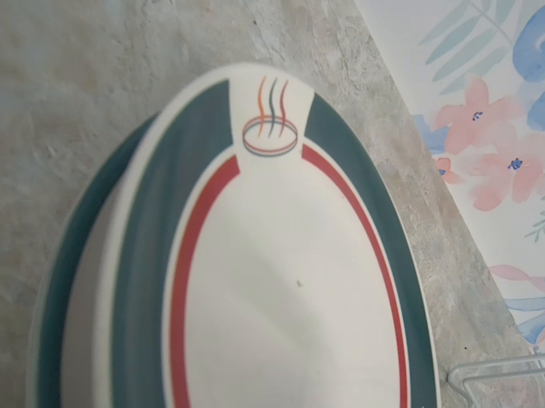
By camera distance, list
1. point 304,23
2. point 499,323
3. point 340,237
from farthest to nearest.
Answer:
point 499,323
point 304,23
point 340,237

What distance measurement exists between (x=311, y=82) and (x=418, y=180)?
141mm

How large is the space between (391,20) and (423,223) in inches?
6.48

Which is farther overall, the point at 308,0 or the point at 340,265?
the point at 308,0

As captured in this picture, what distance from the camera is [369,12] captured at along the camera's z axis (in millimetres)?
316

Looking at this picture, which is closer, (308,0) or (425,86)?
(308,0)

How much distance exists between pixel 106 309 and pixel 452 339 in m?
0.288

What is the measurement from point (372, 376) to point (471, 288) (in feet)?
0.779

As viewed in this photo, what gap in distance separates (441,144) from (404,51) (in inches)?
3.82

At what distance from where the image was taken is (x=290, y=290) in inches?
5.62

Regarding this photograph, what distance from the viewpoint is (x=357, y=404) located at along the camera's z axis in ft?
0.490

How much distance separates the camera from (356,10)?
0.287m

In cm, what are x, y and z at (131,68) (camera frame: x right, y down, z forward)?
(-4.9, -4.3, 13.6)

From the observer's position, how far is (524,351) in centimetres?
42.9

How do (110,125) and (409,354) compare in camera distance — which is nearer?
(110,125)

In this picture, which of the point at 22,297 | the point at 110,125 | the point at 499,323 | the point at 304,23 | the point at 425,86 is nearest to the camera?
the point at 22,297

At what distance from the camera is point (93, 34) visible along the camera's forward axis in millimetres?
130

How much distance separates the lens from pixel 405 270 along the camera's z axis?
0.196 metres

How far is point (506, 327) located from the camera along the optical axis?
0.394 meters

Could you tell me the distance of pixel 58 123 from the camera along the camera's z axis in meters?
0.113

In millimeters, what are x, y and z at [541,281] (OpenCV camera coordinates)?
(353, 95, 421)

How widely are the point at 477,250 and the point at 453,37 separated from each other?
0.686 feet

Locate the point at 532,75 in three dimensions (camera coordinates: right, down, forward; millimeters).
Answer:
(221, -101, 294)
